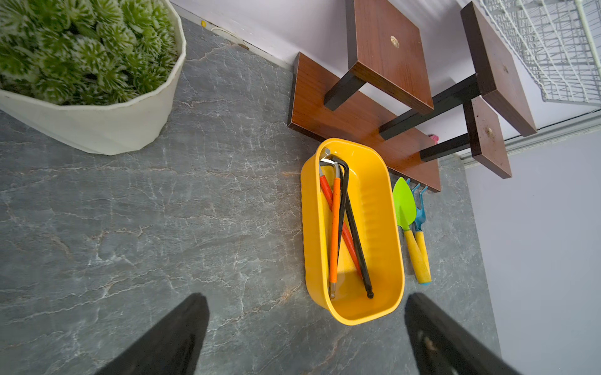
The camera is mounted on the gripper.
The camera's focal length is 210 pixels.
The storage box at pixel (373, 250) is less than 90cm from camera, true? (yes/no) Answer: Yes
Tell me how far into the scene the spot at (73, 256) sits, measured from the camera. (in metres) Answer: Looks like 0.198m.
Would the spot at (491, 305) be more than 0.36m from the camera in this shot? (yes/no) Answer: Yes
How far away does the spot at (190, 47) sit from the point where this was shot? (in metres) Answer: Looks like 0.302m.
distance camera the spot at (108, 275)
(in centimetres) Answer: It's about 20.7cm away.
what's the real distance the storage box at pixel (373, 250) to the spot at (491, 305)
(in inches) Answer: Roughly 21.1in.
